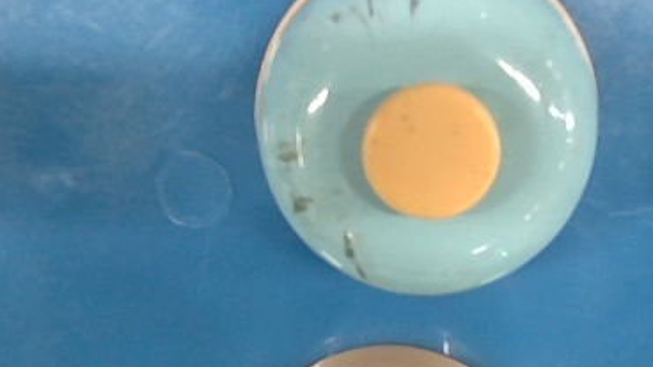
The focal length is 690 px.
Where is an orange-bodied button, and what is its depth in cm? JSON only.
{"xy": [430, 149], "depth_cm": 9.9}
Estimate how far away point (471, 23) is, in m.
0.101
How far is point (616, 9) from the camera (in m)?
0.133
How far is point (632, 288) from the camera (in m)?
0.151
